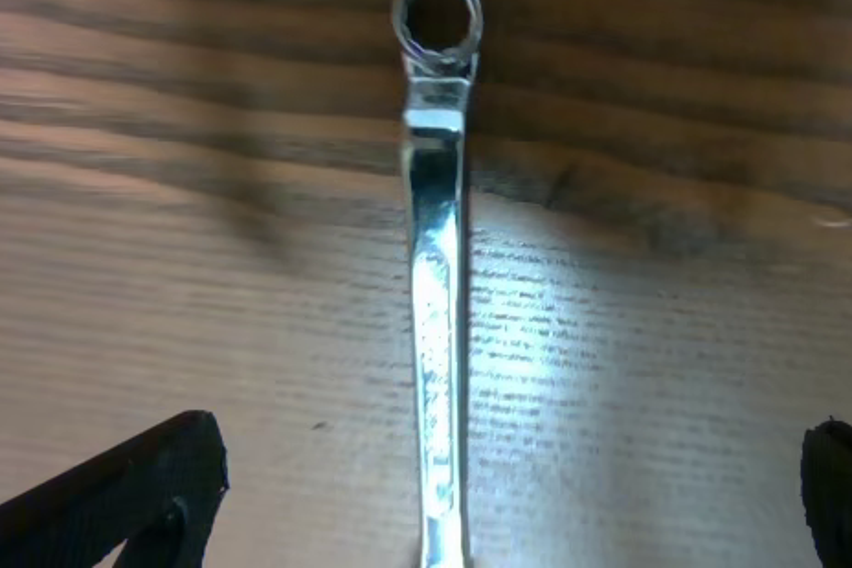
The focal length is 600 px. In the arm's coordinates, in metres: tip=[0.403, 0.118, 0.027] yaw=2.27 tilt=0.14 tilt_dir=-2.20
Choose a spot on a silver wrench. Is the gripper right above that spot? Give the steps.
Silver wrench: pixel (439, 70)
Spot straight below the gripper: (514, 339)
Offset right in the picture ≈ -0.013 m
Offset up in the picture ≈ 0.057 m
Picture right, in the arm's axes = (cos(yaw), sin(yaw)) = (cos(2.27), sin(2.27)) = (-0.644, 0.765)
Picture up, in the arm's axes = (-sin(yaw), cos(yaw)) = (-0.765, -0.644)
Move = offset right * picture right + offset up * picture up = -0.013 * (-0.644, 0.765) + 0.057 * (-0.765, -0.644) = (-0.035, -0.047) m
New position = tip + move = (0.403, 0.118) + (-0.035, -0.047) = (0.368, 0.071) m
Distance to move = sqrt((-0.035)^2 + (-0.047)^2) = 0.059 m
Lined up (within 0.02 m)? 0.059 >= 0.02, so no
